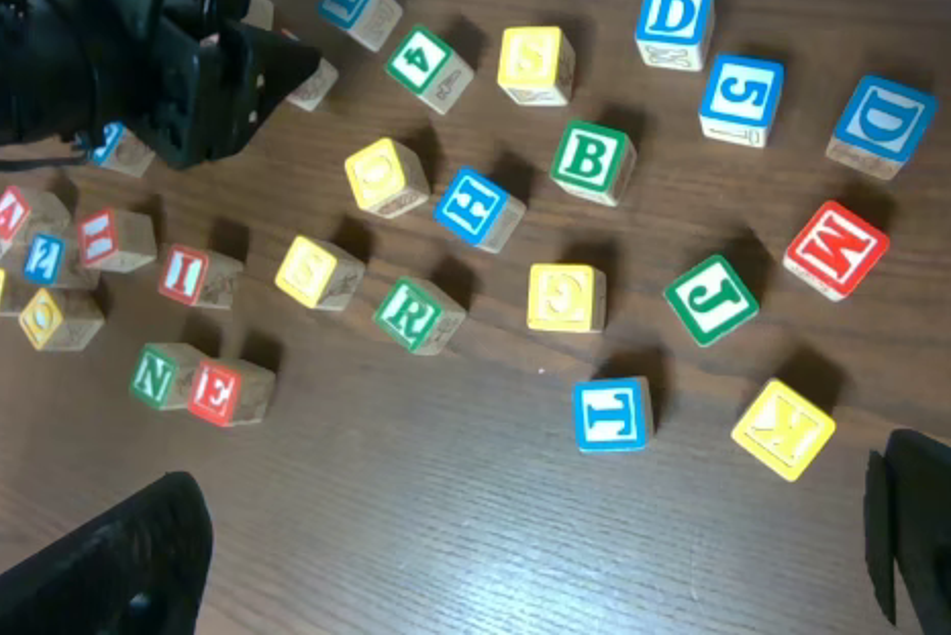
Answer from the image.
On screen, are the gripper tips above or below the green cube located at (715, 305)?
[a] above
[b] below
[b]
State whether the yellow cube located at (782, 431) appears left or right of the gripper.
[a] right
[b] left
[a]
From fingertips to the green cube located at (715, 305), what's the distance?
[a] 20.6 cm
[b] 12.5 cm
[a]
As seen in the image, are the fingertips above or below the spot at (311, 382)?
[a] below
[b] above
[a]
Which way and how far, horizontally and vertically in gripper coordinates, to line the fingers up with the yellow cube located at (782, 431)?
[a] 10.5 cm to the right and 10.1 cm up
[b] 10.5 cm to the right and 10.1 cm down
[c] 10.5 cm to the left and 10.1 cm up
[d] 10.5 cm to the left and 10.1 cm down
[b]
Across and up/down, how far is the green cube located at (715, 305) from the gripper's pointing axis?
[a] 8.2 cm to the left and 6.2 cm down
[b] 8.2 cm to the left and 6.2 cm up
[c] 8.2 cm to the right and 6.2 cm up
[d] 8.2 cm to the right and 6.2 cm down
[d]
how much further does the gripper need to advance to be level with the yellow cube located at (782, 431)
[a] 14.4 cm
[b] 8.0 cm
[a]
